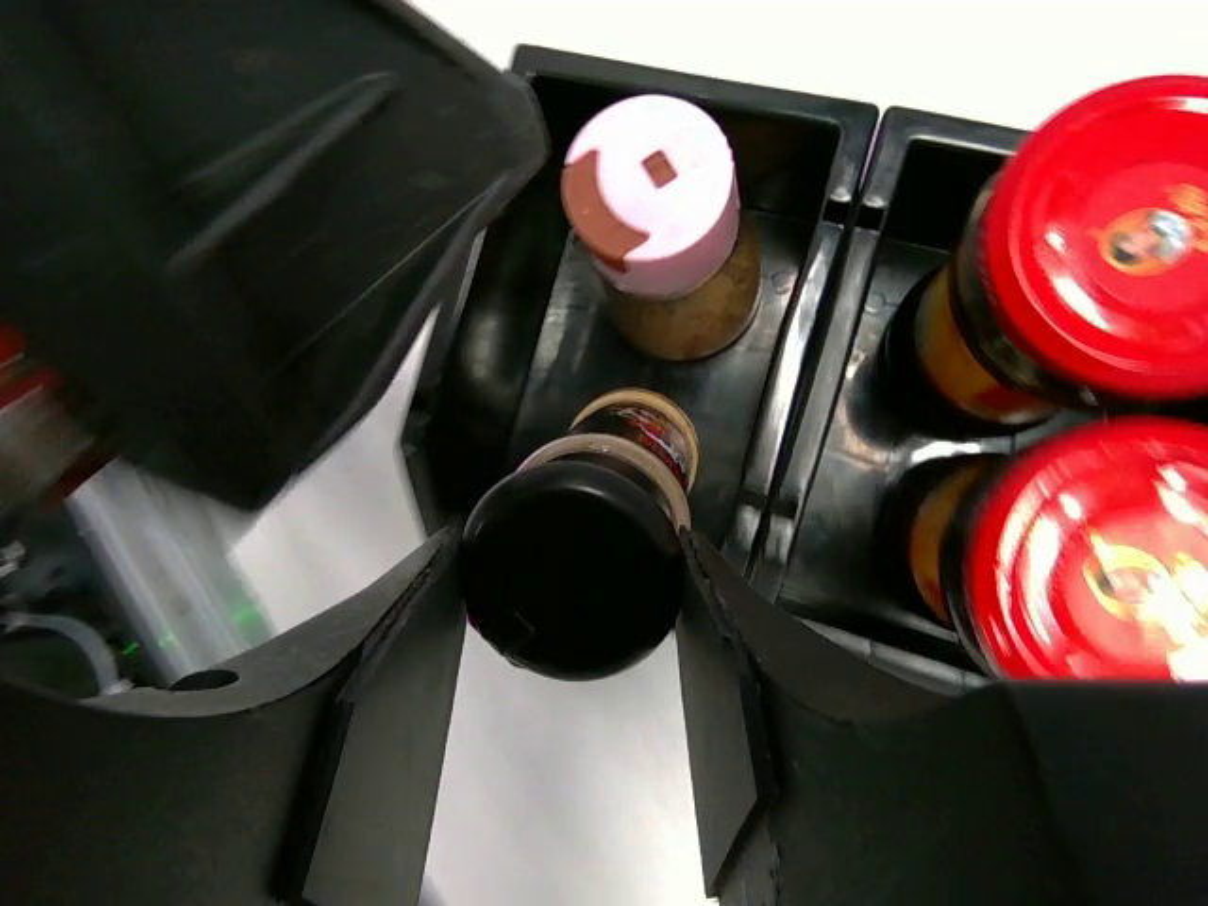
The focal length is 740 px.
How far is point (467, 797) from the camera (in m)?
0.312
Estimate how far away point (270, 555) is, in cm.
33.8
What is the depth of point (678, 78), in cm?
23.4
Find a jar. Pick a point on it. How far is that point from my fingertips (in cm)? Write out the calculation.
Where the fingertips would meet: pixel (573, 546), depth ≈ 14.9 cm
Jar: pixel (648, 178), depth ≈ 20.0 cm
Forward = object depth − fingertip depth = 20.0 − 14.9 = 5.1 cm
Right of the fingertips ≈ 1.8 cm
Down from the fingertips ≈ -9.4 cm
Total distance = √(forward² + right² + down²) = √(5.1² + 1.8² + (-9.4)²) = 10.8 cm
